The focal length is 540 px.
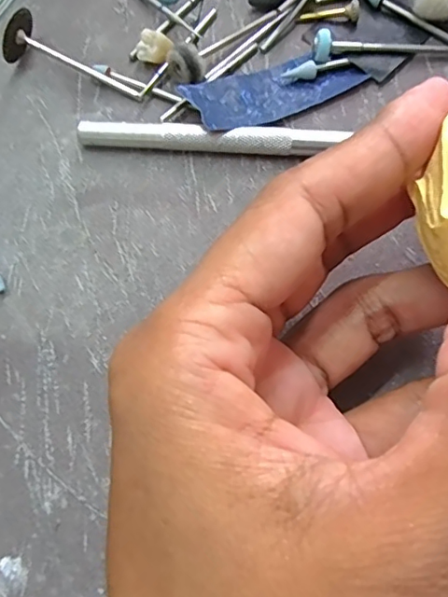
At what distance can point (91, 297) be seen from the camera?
0.527ft

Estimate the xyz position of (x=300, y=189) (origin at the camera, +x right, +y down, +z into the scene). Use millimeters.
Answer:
(15, -21, 106)

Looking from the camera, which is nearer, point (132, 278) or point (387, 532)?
point (387, 532)

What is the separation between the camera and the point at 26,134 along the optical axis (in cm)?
17.5

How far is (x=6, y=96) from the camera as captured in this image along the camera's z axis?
0.590ft

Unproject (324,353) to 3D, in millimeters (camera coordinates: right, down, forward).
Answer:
(24, 13, 131)

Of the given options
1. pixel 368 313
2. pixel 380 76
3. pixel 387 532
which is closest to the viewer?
pixel 387 532

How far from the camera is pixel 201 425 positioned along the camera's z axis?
8.9 cm

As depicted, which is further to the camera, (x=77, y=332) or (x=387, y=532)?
(x=77, y=332)

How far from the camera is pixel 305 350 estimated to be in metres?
0.132

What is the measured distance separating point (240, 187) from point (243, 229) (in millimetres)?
69

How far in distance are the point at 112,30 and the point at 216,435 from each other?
15.6 centimetres

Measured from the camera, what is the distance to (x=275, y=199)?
0.348 feet

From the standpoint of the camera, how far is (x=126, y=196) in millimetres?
170

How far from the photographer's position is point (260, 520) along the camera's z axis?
8.3 centimetres

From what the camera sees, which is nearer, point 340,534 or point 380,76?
point 340,534

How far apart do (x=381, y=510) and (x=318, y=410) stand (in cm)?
5.0

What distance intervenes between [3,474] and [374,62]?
0.560 feet

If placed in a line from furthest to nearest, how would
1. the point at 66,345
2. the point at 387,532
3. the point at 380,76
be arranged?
the point at 380,76 > the point at 66,345 > the point at 387,532

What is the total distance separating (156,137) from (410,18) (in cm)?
9.7

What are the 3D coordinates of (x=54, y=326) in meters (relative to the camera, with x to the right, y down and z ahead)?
(-0.050, 0.008, 0.158)

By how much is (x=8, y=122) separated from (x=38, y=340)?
0.247 ft

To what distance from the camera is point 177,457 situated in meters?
0.087
